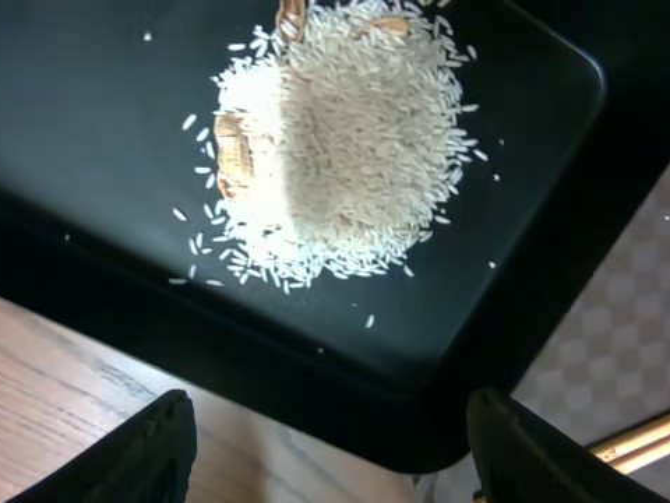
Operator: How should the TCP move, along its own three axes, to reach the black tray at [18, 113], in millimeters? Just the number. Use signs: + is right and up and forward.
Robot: [-118, 44, 106]
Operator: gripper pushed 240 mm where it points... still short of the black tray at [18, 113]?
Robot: No.
